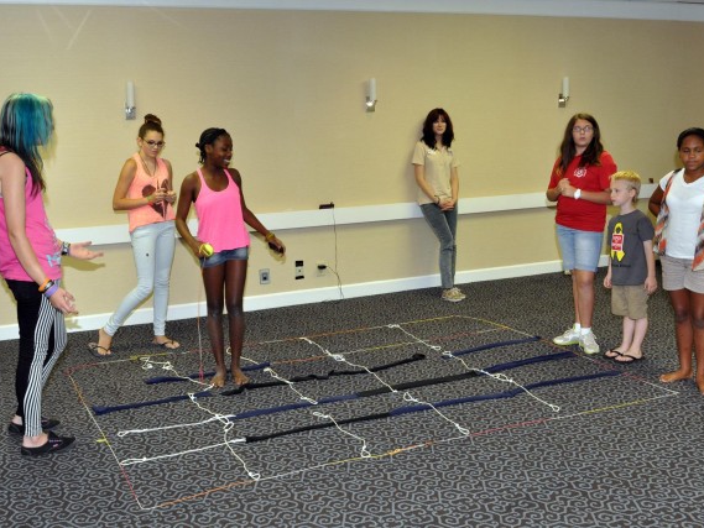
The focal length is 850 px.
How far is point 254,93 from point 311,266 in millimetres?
1508

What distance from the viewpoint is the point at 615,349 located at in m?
5.52

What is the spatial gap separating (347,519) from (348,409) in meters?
1.24

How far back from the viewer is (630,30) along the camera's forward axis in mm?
8217

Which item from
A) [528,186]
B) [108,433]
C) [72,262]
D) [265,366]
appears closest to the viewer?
[108,433]

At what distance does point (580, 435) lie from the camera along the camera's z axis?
416 centimetres

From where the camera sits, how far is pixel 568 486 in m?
3.62

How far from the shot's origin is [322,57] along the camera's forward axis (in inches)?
275

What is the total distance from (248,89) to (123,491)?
12.8 feet

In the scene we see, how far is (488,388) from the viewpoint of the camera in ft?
16.0

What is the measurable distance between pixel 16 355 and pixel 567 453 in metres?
3.74

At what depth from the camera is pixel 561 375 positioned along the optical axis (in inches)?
201

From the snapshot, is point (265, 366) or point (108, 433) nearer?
point (108, 433)

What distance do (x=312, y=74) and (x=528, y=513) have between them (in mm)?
4503

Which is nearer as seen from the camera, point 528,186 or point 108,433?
point 108,433

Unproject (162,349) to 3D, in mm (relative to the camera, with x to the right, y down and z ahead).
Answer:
(-1295, 584, 5852)

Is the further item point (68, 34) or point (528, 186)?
point (528, 186)

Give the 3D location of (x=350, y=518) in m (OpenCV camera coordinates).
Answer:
(0.00, 1.00, 3.37)

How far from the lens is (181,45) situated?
21.3 ft

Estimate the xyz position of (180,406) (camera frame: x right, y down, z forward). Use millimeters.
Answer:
(-942, 779, 4683)

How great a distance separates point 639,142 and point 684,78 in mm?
824

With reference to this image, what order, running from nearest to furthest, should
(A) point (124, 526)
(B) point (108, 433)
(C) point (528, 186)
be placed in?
1. (A) point (124, 526)
2. (B) point (108, 433)
3. (C) point (528, 186)

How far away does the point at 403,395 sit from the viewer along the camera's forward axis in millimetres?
4796
